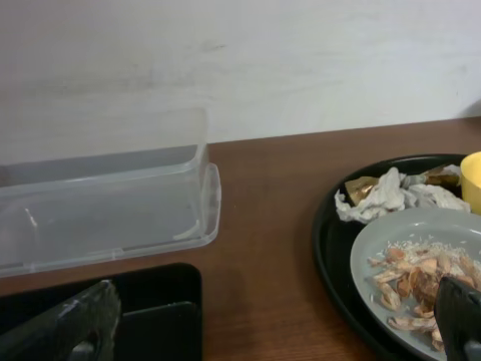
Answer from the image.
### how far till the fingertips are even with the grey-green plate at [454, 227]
22.1 centimetres

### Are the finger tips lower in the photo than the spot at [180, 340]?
nope

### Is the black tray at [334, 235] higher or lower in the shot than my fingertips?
higher

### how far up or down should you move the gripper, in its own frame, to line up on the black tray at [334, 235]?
down by 14.2 centimetres

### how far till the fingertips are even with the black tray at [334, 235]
22.9 centimetres

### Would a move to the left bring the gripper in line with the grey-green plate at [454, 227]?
nope

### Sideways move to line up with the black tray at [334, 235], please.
right by 6.0 centimetres

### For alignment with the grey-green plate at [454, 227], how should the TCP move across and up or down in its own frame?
right by 18.7 centimetres and down by 12.5 centimetres

